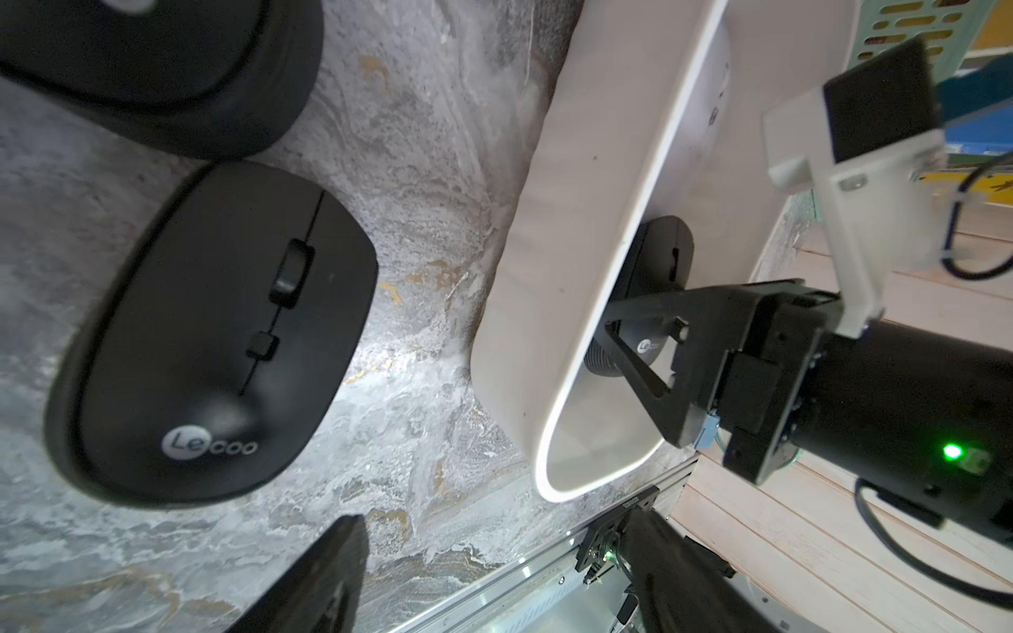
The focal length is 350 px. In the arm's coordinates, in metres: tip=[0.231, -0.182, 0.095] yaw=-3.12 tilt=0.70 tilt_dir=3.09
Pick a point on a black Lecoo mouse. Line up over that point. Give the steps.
Black Lecoo mouse: pixel (219, 334)
Going straight down, the gripper lands at: (372, 374)
Gap right in the picture ≈ -0.041 m
Gap up in the picture ≈ 0.047 m
Picture right, in the arm's axes = (cos(yaw), sin(yaw)) = (cos(-3.12), sin(-3.12)) = (-1.000, -0.022)
Picture up, in the arm's axes = (-sin(yaw), cos(yaw)) = (0.022, -1.000)
Move = gap right · picture right + gap up · picture up = -0.041 · (-1.000, -0.022) + 0.047 · (0.022, -1.000) = (0.042, -0.046) m
Goal = tip + move = (0.231, -0.182) + (0.042, -0.046) = (0.273, -0.228) m
Distance to move = √(0.042² + (-0.046)²) = 0.062 m
Lined up to begin with (within 0.02 m)? 0.062 ≥ 0.02, so no
